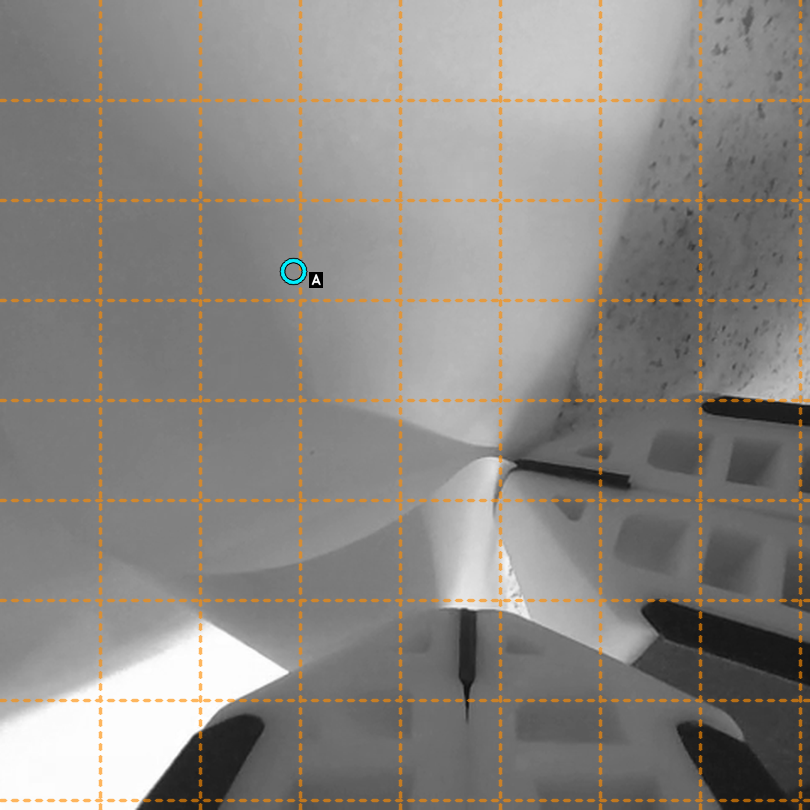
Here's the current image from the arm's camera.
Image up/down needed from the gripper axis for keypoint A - Up.
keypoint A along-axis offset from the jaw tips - 1.0 cm.
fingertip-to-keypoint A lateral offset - Left: 2.2 cm.
